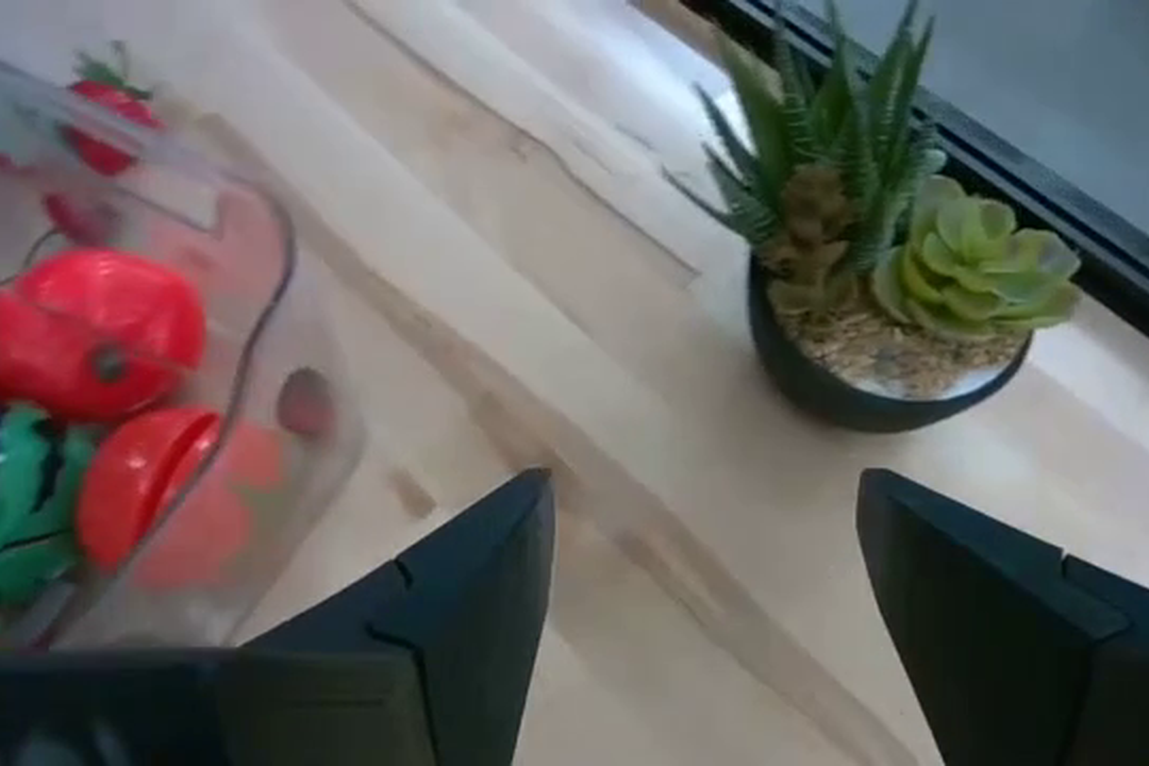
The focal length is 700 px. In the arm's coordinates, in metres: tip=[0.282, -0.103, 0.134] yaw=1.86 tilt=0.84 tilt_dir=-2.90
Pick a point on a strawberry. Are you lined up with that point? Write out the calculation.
Strawberry: at (101, 86)
Going straight down, the gripper lands at: (666, 629)
Offset right in the image ~ -0.246 m
Offset up in the image ~ 0.213 m
Image right, in the arm's axes = (cos(yaw), sin(yaw)) = (cos(1.86), sin(1.86)) = (-0.285, 0.958)
Image up, in the arm's axes = (-sin(yaw), cos(yaw)) = (-0.958, -0.285)
Move = offset right * image right + offset up * image up = -0.246 * (-0.285, 0.958) + 0.213 * (-0.958, -0.285) = (-0.134, -0.296) m
New position = tip + move = (0.282, -0.103) + (-0.134, -0.296) = (0.148, -0.399) m
Length of the move = sqrt((-0.134)**2 + (-0.296)**2) = 0.325 m
Lined up (within 0.02 m)? 0.325 >= 0.02, so no
